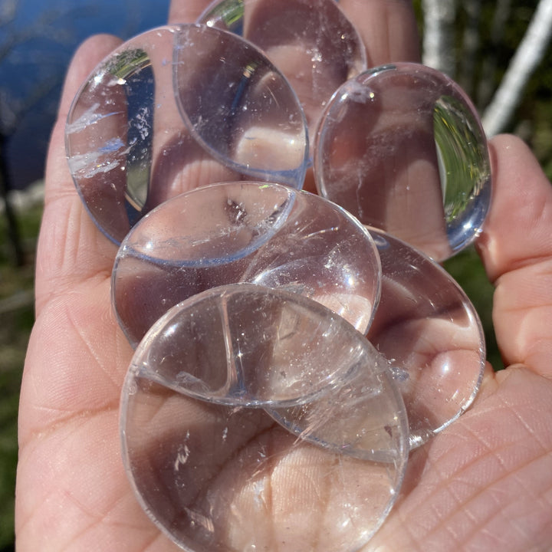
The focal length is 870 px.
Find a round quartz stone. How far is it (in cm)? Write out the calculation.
Location: (245, 253)
Edges: (116, 257), (374, 246)
Span in pixels = √((374 − 116)² + (257 − 246)²) = 258 px
Actual span ≈ 4.1 cm
Distance from the camera = focal length × actual span ÷ span in pixels = 870 × 4.1 ÷ 258 = 13.8 cm
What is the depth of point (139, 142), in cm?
14.9
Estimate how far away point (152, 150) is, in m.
0.150
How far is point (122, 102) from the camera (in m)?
0.148
